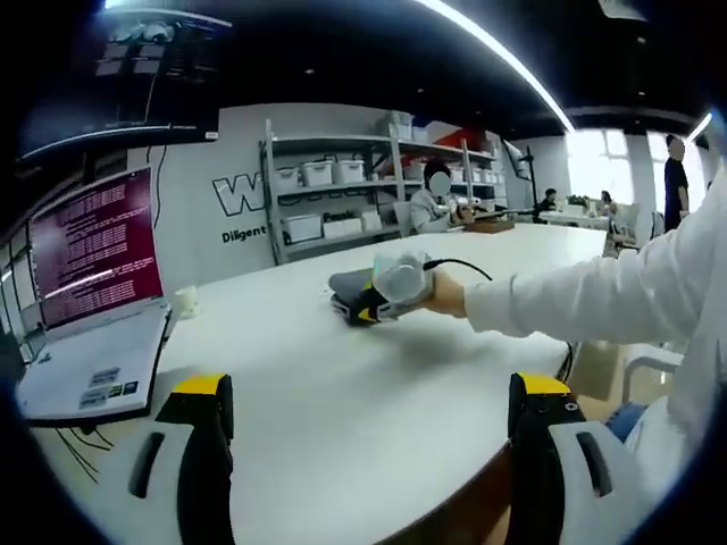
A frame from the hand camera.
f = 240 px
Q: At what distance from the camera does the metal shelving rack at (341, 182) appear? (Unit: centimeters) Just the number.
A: 244.4
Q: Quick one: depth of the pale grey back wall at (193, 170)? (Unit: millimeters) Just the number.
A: 1971
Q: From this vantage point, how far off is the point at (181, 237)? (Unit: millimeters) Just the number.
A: 2021
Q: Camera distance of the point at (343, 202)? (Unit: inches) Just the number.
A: 121.8
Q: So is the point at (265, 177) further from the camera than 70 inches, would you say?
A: Yep
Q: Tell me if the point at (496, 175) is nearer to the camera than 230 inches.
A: Yep
